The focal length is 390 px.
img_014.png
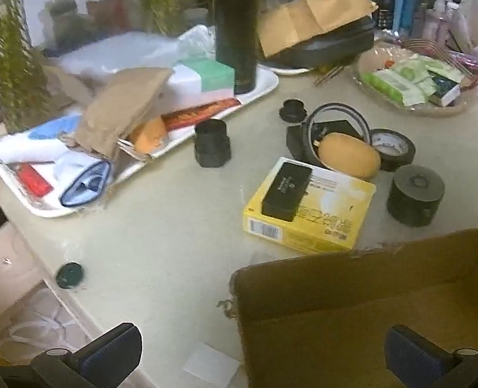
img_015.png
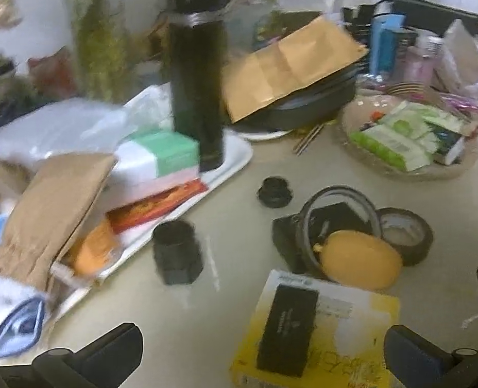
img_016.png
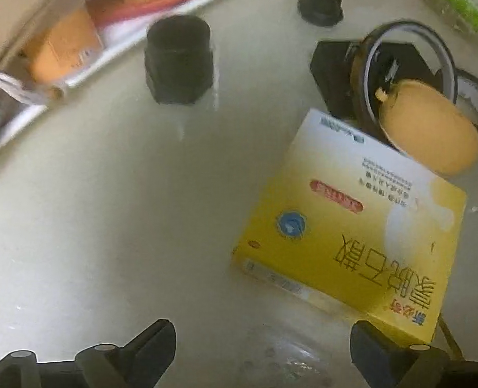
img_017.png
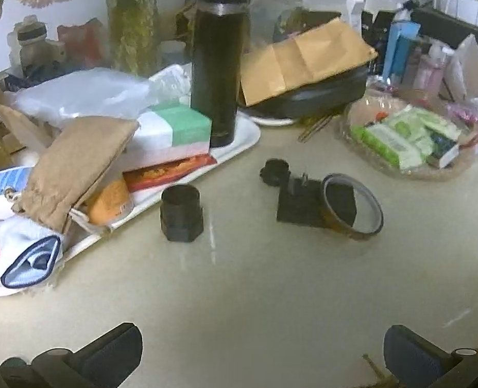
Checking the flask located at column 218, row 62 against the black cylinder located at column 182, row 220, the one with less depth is the black cylinder.
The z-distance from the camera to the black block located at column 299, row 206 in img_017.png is 0.408 m.
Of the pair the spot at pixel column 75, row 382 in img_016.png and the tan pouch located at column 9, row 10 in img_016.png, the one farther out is the tan pouch located at column 9, row 10 in img_016.png.
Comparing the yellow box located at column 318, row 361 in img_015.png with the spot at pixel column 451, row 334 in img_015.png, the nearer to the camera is the yellow box located at column 318, row 361 in img_015.png.
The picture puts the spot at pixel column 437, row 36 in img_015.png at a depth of 0.660 m.
